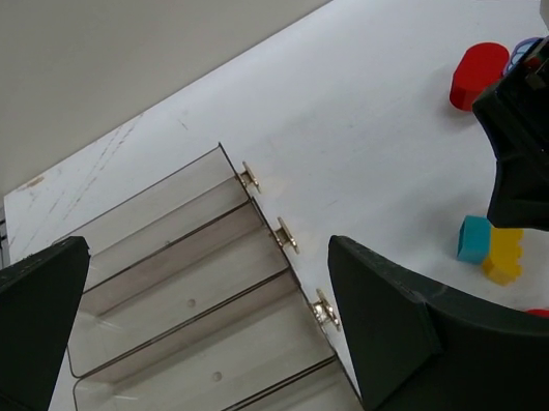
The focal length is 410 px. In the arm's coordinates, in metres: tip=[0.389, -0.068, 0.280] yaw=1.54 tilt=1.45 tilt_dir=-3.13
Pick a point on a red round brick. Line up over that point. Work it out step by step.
Red round brick: pixel (481, 67)
Spot straight below the gripper: (312, 363)
Offset right in the image ≈ 0.200 m
Offset up in the image ≈ 0.249 m
Image right, in the arm's axes = (cos(yaw), sin(yaw)) = (cos(1.54), sin(1.54)) = (0.031, 1.000)
Image up, in the arm's axes = (-sin(yaw), cos(yaw)) = (-1.000, 0.031)
Move = offset right * image right + offset up * image up = 0.200 * (0.031, 1.000) + 0.249 * (-1.000, 0.031) = (-0.243, 0.208) m
Target = tip + move = (0.389, -0.068) + (-0.243, 0.208) = (0.146, 0.140) m
Distance to move = sqrt((-0.243)^2 + 0.208^2) = 0.320 m
Lined up before the move (within 0.02 m)? 0.320 >= 0.02, so no
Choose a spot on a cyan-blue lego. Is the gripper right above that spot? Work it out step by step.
Cyan-blue lego: pixel (477, 228)
Spot straight below the gripper: (312, 363)
Offset right in the image ≈ 0.153 m
Offset up in the image ≈ 0.093 m
Image right, in the arm's axes = (cos(yaw), sin(yaw)) = (cos(1.54), sin(1.54)) = (0.031, 1.000)
Image up, in the arm's axes = (-sin(yaw), cos(yaw)) = (-1.000, 0.031)
Move = offset right * image right + offset up * image up = 0.153 * (0.031, 1.000) + 0.093 * (-1.000, 0.031) = (-0.088, 0.156) m
Target = tip + move = (0.389, -0.068) + (-0.088, 0.156) = (0.301, 0.088) m
Distance to move = sqrt((-0.088)^2 + 0.156^2) = 0.179 m
Lined up (within 0.02 m)? 0.179 >= 0.02, so no
